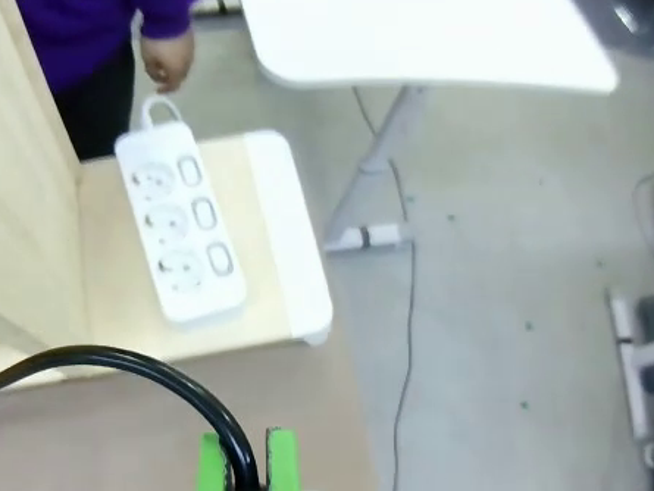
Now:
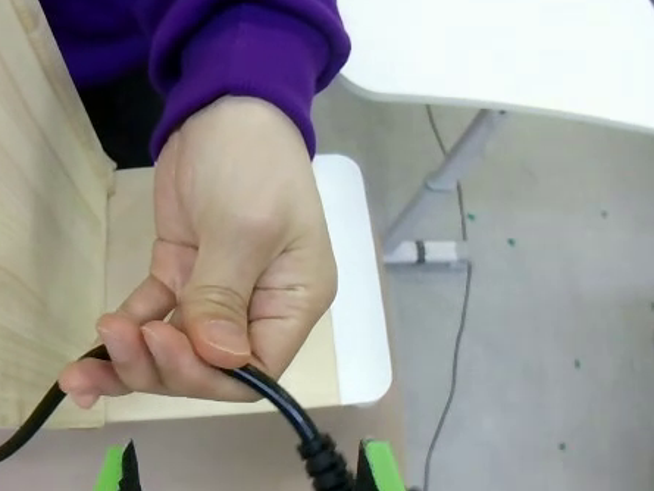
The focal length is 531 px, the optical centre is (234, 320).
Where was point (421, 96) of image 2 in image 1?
[335, 80]
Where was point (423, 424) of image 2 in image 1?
[386, 397]
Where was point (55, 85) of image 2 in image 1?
[34, 87]
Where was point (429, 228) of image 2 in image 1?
[370, 213]
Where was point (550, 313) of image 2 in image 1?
[496, 281]
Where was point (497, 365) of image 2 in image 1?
[450, 334]
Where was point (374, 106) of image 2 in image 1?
[308, 105]
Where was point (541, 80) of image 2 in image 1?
[447, 56]
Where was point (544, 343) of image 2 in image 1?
[494, 309]
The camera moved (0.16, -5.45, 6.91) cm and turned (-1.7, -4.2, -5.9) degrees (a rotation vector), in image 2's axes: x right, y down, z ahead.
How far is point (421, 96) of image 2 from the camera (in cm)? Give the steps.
Match in image 1: (335, 80)
Lens distortion: too large to triangulate
Estimated depth ~ 51.0 cm
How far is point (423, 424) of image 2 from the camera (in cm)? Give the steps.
Match in image 1: (386, 397)
Lens distortion: too large to triangulate
Estimated depth ~ 131.9 cm
